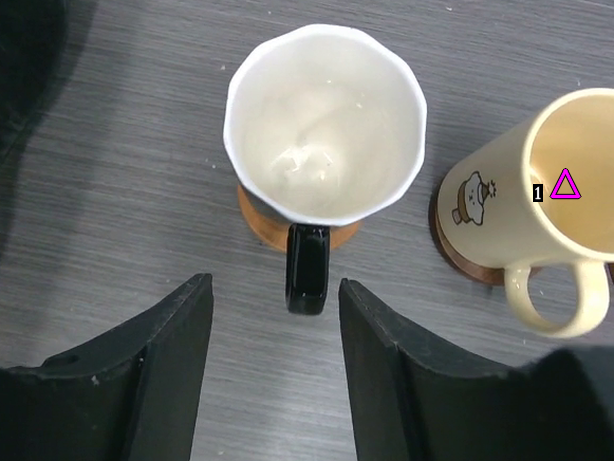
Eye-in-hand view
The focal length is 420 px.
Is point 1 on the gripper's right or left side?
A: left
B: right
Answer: B
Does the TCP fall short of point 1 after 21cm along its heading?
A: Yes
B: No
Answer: B
